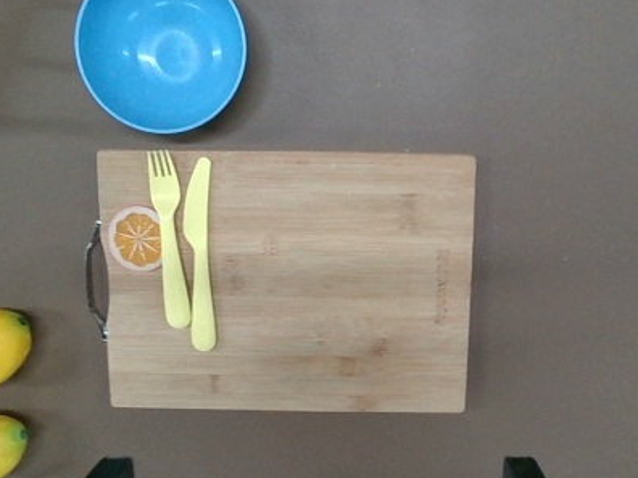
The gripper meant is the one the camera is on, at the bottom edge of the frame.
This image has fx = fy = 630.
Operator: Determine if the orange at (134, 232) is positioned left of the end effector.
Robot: Yes
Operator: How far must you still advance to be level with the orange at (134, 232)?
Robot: ~15.3 inches
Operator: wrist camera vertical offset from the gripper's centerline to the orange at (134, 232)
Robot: Up 1.2 inches
